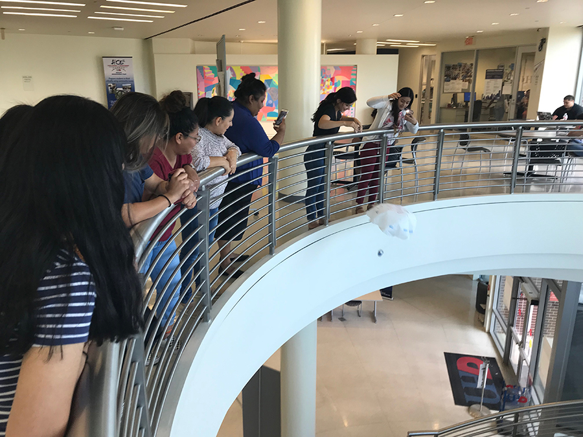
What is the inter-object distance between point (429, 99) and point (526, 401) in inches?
480

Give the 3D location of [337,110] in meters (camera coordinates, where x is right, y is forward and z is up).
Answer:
(0.49, 4.56, 1.13)

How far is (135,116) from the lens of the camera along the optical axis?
194 cm

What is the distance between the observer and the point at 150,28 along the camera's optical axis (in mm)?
11422

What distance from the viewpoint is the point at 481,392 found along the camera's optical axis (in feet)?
31.7

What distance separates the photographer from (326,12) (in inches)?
352

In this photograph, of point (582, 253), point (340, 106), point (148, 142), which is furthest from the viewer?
point (582, 253)

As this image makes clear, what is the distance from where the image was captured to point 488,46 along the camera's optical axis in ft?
47.2

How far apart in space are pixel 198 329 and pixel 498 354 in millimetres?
10637

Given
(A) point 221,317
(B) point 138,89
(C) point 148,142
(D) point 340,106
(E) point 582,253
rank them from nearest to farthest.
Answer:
(C) point 148,142 < (A) point 221,317 < (D) point 340,106 < (E) point 582,253 < (B) point 138,89

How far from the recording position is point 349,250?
15.4 ft

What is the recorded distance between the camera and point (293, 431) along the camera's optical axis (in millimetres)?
6609

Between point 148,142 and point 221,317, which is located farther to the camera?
point 221,317

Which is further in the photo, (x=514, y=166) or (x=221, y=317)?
(x=514, y=166)

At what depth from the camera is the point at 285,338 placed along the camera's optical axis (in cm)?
414

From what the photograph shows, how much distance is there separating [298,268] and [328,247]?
1.66 ft

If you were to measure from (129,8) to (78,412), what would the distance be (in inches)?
347

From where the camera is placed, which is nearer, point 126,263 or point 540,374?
point 126,263

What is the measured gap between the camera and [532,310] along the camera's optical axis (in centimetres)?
973

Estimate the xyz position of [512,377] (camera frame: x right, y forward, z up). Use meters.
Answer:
(5.19, 10.25, -3.75)

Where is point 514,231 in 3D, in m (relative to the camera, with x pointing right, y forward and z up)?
(2.81, 5.48, -0.16)

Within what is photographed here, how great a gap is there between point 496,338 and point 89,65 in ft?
46.9

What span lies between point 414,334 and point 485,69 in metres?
9.72
